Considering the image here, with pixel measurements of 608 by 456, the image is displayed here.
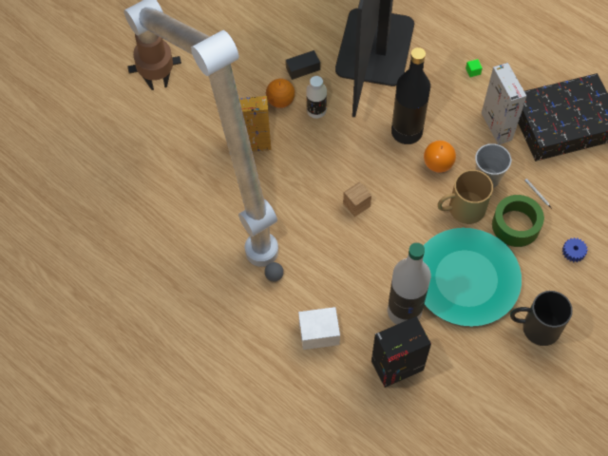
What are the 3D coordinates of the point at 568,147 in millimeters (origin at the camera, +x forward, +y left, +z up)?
(2286, -617, 187)

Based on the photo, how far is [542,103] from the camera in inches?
90.77

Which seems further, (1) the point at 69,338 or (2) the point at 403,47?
(2) the point at 403,47

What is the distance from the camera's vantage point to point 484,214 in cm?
223.1

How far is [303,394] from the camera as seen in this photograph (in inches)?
80.67

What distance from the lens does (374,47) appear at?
2450 mm

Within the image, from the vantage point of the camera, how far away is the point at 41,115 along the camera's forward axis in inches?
93.74

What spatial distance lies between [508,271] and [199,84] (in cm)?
87.7

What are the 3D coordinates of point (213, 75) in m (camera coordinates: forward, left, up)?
(1.692, 0.157, 0.263)

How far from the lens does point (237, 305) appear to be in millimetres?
2144

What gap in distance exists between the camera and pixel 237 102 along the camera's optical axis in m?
1.759

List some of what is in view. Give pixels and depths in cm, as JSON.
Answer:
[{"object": "bottle", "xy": [408, 286], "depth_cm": 194.2}, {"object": "monitor", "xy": [384, 46], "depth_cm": 240.5}]

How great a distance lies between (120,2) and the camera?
2540 millimetres

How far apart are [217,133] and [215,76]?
0.661 m

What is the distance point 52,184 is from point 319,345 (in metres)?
0.742

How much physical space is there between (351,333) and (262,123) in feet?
1.698

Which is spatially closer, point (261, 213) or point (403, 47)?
point (261, 213)

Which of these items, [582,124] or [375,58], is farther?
[375,58]
